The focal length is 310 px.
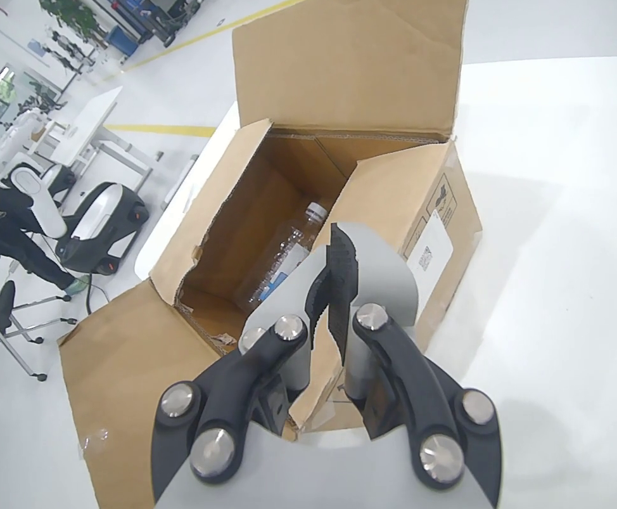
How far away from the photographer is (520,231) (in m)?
0.304

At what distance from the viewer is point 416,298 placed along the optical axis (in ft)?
0.312

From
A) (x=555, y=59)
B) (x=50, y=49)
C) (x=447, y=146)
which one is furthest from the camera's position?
(x=50, y=49)

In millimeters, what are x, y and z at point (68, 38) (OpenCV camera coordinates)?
(-3841, -3423, 4681)

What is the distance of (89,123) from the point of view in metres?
1.959

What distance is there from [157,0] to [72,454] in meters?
5.399

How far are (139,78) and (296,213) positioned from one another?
5.386 meters

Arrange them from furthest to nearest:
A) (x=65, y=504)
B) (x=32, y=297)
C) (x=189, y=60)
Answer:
(x=189, y=60)
(x=32, y=297)
(x=65, y=504)

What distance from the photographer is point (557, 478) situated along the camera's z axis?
0.721ft

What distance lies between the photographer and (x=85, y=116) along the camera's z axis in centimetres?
211.2

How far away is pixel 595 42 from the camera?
35.22 inches

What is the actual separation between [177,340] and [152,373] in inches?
1.33

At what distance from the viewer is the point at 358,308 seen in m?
0.093

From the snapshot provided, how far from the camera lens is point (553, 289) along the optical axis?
0.268 metres

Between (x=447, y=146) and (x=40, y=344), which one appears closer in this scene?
(x=447, y=146)

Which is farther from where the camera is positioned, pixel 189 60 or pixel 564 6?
pixel 189 60

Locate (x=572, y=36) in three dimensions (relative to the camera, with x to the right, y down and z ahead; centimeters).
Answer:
(97.5, -81.3, 95.3)

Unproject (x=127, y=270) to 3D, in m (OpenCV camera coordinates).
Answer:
(-1.282, 0.116, 2.211)

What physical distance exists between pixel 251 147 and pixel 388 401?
32.5 cm

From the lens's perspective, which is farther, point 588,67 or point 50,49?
point 50,49

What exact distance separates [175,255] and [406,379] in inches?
13.25

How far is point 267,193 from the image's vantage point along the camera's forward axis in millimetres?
468

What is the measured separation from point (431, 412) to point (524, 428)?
27.3 cm
